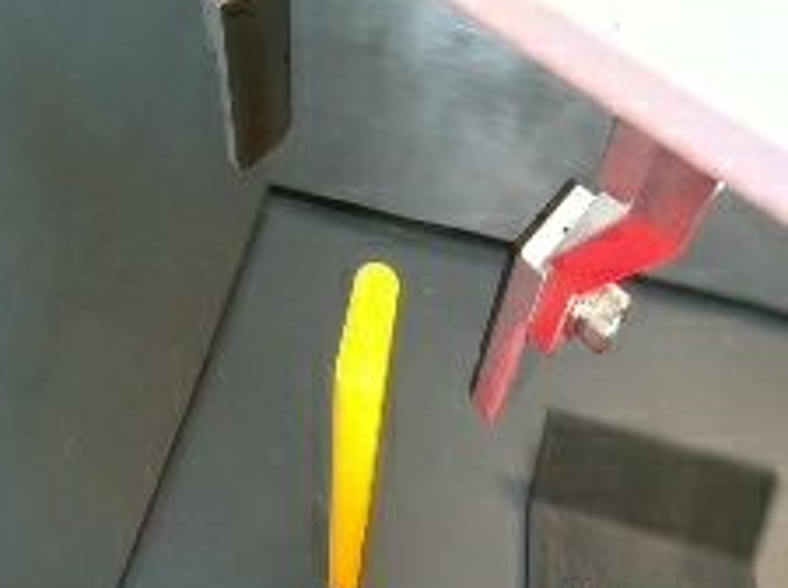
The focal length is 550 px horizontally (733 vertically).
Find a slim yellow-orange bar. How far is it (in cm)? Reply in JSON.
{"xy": [362, 362], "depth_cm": 17.2}
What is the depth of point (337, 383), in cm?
17.1
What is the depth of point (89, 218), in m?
0.30
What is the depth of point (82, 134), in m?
0.31
